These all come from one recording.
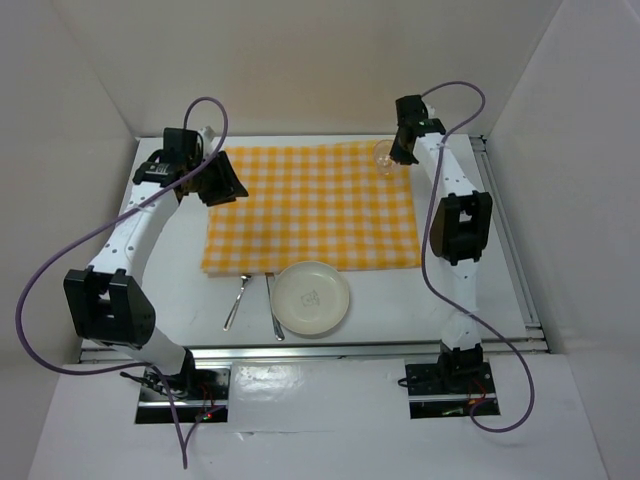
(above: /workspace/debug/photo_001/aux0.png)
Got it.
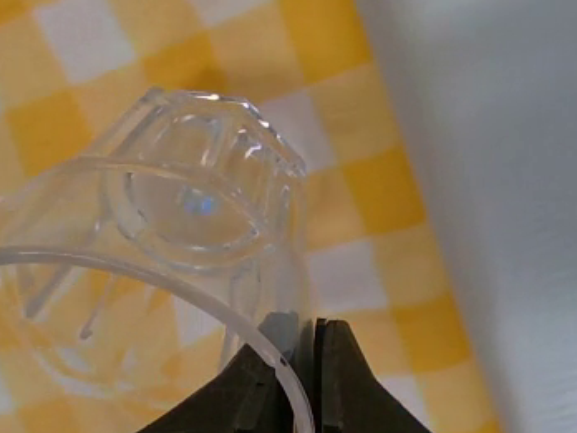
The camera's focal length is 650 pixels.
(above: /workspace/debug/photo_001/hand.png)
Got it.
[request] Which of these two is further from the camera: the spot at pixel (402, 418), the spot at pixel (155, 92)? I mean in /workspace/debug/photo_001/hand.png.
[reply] The spot at pixel (155, 92).
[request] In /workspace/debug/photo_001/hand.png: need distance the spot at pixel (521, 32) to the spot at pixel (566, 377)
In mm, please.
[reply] 120 mm.
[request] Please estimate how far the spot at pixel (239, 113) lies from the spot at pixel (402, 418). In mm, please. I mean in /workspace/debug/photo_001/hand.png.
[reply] 143 mm.
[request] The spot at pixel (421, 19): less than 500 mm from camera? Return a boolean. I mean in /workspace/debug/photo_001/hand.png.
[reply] True
